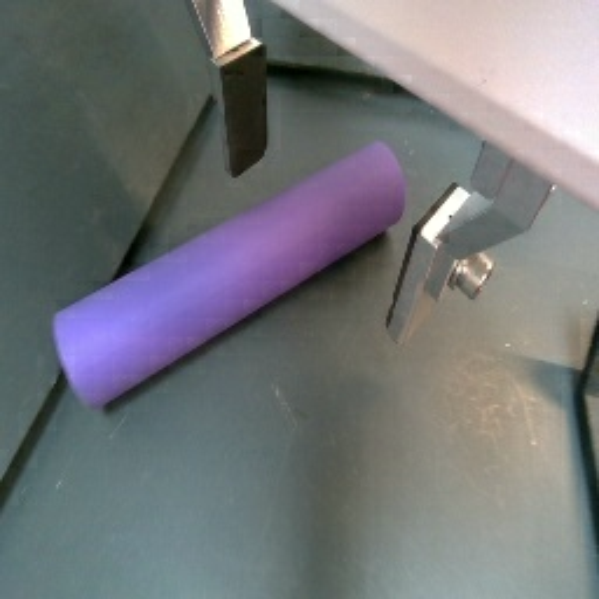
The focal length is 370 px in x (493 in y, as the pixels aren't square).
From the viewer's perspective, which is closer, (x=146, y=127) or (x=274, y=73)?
(x=146, y=127)

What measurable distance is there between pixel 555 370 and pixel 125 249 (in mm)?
199

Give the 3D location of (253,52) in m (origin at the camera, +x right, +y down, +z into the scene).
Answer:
(-0.016, -0.078, 0.151)

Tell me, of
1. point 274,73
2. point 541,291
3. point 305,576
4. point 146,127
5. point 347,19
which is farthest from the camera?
point 274,73

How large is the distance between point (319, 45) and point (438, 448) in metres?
0.204

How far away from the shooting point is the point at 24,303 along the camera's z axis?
146 millimetres

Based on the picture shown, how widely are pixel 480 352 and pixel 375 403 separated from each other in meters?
0.051

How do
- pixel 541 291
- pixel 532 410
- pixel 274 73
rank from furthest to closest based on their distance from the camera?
pixel 274 73
pixel 541 291
pixel 532 410

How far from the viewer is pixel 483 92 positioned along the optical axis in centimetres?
6.0

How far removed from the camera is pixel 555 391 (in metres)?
0.148

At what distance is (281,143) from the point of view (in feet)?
0.738

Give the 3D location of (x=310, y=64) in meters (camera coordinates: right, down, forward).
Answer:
(0.012, -0.121, 0.247)

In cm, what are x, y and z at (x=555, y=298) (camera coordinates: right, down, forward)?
(12.2, -0.1, 16.8)

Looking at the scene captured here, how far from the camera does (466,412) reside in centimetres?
14.6

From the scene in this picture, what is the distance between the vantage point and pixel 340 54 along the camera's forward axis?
0.242 m

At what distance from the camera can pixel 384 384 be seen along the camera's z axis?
0.152 metres

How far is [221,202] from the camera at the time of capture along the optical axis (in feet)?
0.668

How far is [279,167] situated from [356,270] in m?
0.071

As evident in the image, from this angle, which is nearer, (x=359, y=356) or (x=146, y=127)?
(x=359, y=356)

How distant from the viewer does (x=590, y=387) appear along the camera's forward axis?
14.0cm

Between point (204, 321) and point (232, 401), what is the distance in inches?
1.08

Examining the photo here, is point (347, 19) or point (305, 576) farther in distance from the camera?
point (305, 576)

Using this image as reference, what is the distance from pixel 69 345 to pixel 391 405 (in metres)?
0.123
